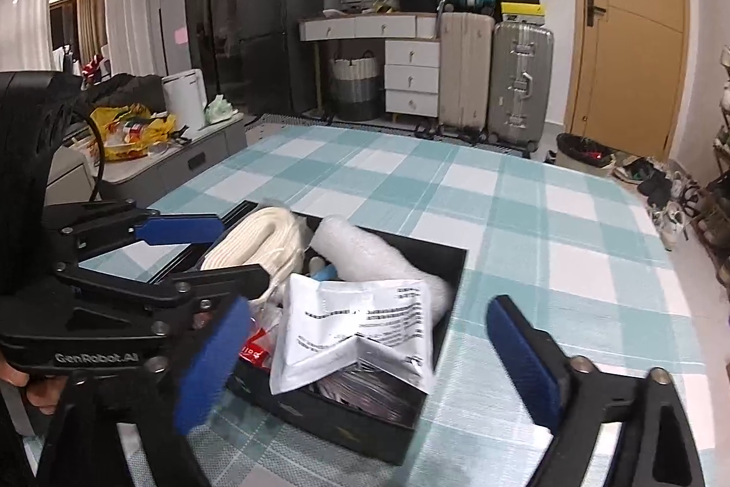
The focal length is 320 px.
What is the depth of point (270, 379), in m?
0.12
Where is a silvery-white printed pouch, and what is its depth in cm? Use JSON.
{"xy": [354, 327], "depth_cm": 14.0}
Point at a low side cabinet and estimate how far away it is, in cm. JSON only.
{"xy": [188, 151], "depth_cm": 89.6}
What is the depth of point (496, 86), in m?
1.59
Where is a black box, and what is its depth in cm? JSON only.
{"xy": [400, 444], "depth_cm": 11.2}
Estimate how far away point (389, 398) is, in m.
0.12
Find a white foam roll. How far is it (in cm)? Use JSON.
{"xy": [369, 260], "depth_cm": 17.3}
